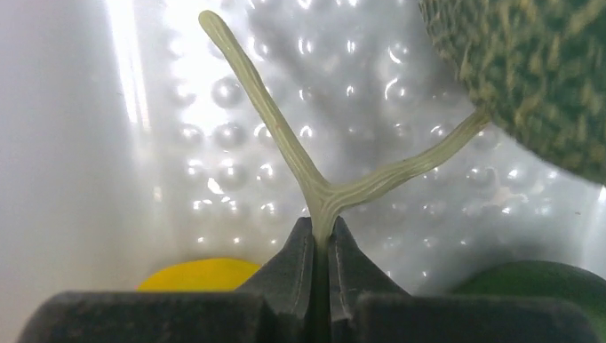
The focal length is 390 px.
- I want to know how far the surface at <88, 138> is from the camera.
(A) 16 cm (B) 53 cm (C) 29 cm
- (A)
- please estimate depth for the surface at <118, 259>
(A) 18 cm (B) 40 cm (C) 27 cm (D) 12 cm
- (A)
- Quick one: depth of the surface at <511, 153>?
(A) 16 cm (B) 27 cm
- (A)
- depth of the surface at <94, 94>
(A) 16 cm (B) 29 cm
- (A)
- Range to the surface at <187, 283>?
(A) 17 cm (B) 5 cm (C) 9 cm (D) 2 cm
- (A)
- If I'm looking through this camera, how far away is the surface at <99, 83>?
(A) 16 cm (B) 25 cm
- (A)
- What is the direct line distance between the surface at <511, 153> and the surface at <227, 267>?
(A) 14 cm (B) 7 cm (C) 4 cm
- (A)
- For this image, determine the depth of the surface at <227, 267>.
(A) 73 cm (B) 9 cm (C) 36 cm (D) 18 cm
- (D)
